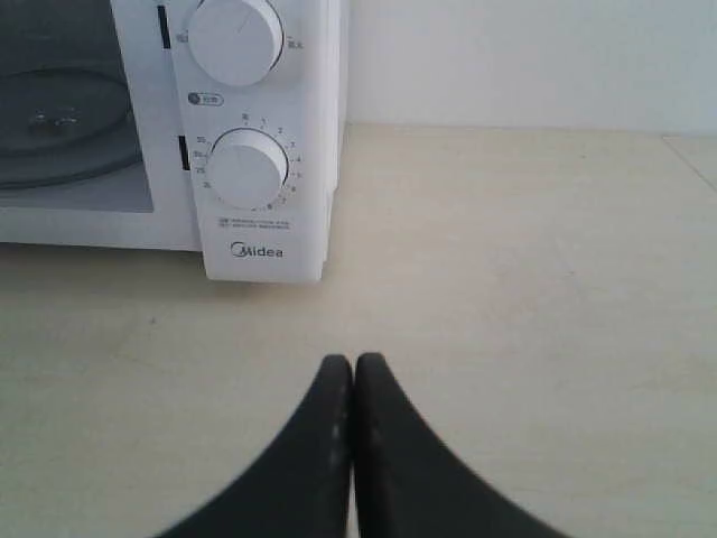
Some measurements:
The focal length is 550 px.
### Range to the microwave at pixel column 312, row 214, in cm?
34.6 centimeters

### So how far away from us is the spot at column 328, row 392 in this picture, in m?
0.097 meters

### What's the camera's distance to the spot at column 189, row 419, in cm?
31.1 centimeters

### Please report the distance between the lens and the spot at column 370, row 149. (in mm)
599 millimeters

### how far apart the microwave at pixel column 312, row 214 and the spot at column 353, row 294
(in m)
0.083 meters

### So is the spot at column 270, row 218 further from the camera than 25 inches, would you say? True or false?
False

